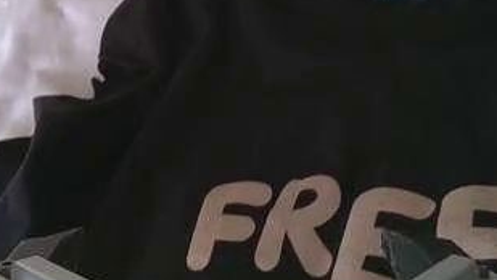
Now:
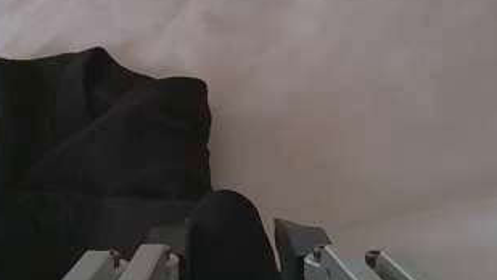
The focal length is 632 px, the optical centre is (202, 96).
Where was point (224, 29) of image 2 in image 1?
out of view
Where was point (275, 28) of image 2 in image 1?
out of view
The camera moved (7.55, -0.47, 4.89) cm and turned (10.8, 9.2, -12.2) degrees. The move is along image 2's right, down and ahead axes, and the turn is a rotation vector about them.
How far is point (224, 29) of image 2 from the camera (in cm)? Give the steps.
In image 1: out of view, so can't triangulate
Depth ≈ 40.9 cm
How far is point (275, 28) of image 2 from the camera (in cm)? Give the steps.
In image 1: out of view, so can't triangulate
Depth ≈ 39.9 cm
